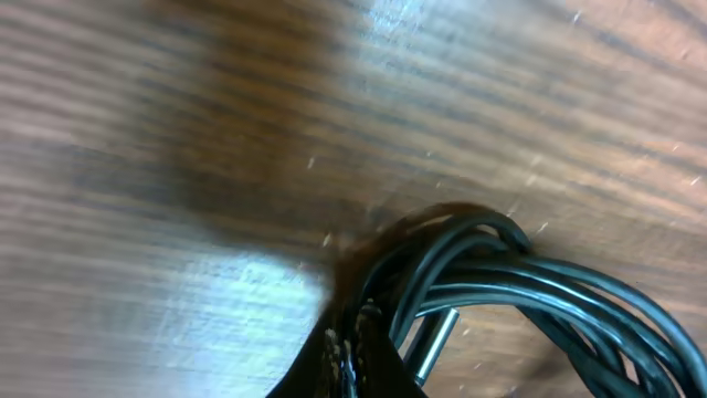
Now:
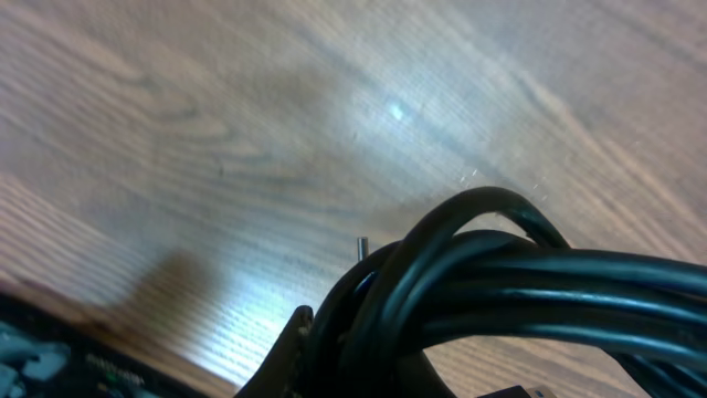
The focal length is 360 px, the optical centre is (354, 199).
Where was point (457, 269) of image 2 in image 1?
on the gripper
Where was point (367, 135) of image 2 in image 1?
out of view
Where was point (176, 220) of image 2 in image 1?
out of view
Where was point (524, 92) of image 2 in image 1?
out of view
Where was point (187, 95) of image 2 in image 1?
out of view
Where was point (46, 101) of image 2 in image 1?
out of view
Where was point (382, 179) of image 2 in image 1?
[81, 340]
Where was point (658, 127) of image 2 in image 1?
out of view
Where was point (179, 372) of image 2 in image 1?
out of view
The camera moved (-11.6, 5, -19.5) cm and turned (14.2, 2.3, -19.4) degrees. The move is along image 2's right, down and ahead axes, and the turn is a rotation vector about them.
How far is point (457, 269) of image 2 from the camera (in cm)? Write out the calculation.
Match in image 1: it moves with the camera, so can't triangulate
Depth ~ 7.2 cm
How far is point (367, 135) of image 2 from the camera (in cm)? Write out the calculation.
Match in image 1: out of view, so can't triangulate
Depth ~ 27.6 cm
